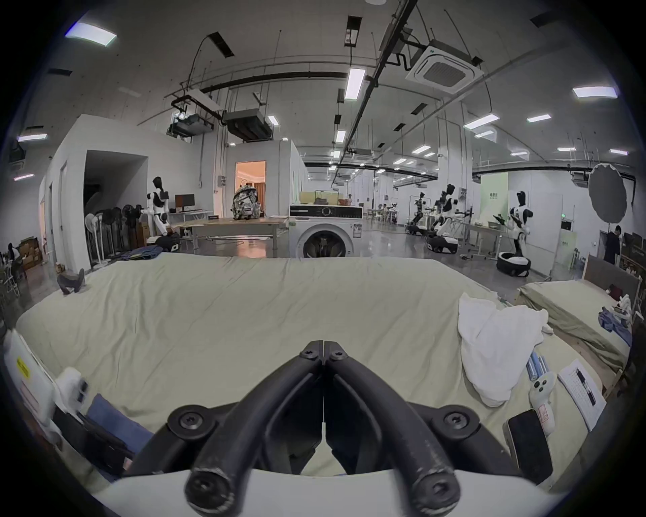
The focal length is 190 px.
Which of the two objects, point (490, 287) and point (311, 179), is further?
point (311, 179)

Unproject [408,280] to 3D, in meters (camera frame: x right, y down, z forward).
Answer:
(0.345, 0.088, 0.720)

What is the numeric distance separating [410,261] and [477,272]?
106.57 inches

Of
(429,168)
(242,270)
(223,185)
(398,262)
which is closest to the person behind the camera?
(242,270)

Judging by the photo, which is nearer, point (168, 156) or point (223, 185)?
point (168, 156)

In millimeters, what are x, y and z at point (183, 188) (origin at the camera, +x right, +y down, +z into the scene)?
(-4321, -2183, 4671)

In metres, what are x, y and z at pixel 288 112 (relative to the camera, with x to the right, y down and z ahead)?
(-1.500, -6.279, 6.626)

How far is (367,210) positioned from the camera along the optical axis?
7353 mm

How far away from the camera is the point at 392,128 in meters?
7.069

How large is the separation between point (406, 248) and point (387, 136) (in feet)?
20.263

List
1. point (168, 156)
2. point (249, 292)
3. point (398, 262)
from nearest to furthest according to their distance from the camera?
point (249, 292) → point (398, 262) → point (168, 156)

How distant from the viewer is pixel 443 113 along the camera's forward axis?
4.565 meters

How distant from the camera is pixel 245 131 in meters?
4.555

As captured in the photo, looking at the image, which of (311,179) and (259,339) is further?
(311,179)

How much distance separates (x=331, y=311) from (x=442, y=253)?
4.197 metres

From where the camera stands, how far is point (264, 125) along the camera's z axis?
15.690 feet

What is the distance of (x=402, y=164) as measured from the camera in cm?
706.7

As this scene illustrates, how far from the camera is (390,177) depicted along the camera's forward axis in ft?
22.829

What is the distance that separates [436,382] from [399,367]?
0.259 ft

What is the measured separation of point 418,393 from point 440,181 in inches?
287.00

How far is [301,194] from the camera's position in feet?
24.509

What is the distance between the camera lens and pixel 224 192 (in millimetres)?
5980

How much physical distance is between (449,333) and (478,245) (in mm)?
5663
